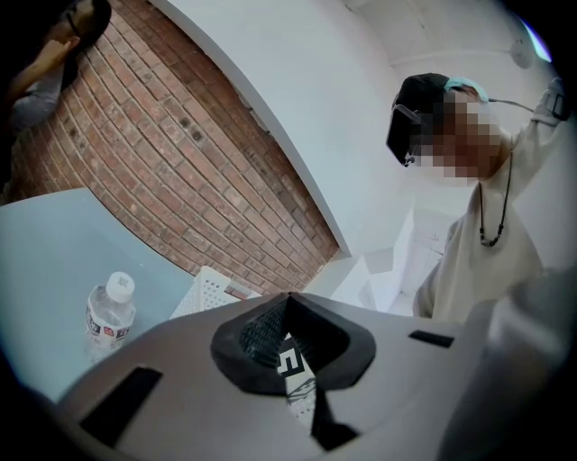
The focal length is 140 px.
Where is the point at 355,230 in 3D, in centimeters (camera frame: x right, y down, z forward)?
(42.9, 0.8, 82.9)

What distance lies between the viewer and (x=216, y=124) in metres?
0.40

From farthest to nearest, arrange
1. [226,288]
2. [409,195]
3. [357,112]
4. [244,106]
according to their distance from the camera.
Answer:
[409,195]
[357,112]
[244,106]
[226,288]

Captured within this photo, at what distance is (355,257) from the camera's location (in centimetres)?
90.6

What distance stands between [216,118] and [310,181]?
1.502 ft

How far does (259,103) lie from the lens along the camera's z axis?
1.208ft

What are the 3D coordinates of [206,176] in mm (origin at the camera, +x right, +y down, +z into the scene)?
(-310, -196, 448)

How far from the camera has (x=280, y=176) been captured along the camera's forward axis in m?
0.60

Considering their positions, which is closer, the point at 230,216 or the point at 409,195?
the point at 230,216

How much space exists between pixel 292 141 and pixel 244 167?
21.3 cm

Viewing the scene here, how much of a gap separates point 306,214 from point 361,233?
44.6 cm

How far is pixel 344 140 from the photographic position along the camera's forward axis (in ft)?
1.88

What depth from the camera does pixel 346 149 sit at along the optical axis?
594 mm

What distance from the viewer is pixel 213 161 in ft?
1.45

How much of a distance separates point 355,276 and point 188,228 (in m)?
1.08

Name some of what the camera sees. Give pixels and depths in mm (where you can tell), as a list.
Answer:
- light blue table (54, 260)
- clear water bottle (111, 316)
- brick wall (179, 152): 369 mm

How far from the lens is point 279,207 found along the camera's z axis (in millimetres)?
650

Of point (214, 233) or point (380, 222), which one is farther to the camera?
point (380, 222)
